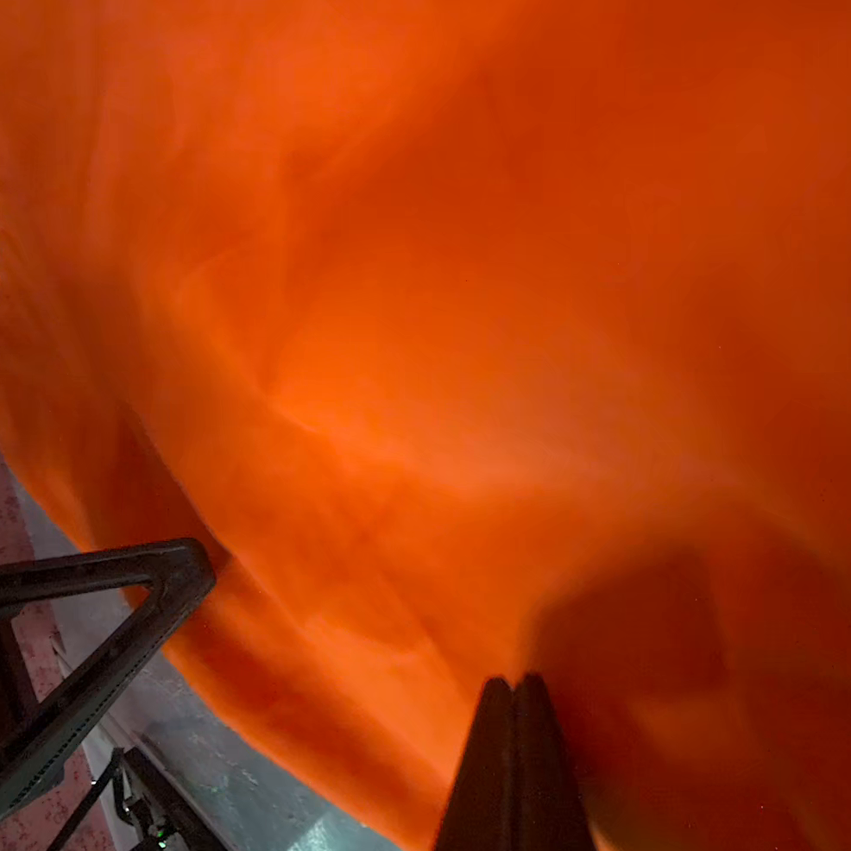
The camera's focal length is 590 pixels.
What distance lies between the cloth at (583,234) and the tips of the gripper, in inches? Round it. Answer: 3
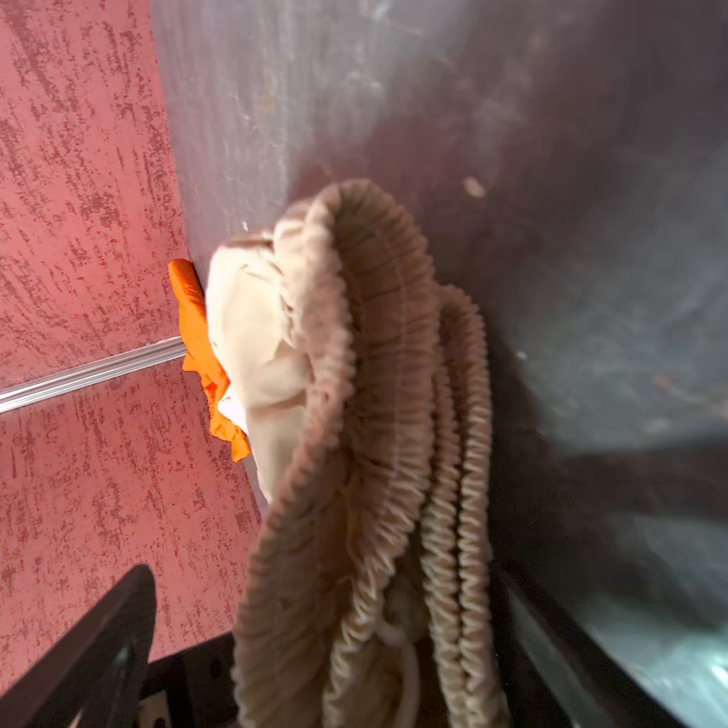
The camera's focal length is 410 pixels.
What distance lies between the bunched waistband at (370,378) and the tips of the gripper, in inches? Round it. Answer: 2
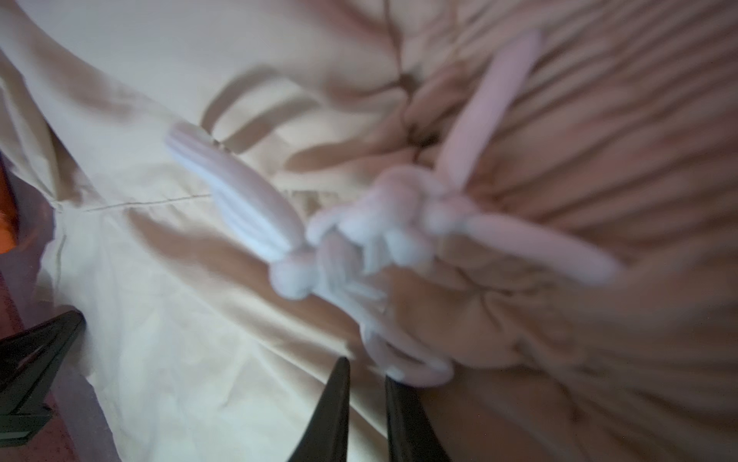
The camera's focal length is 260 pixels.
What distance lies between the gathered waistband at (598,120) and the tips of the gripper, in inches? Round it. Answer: 4
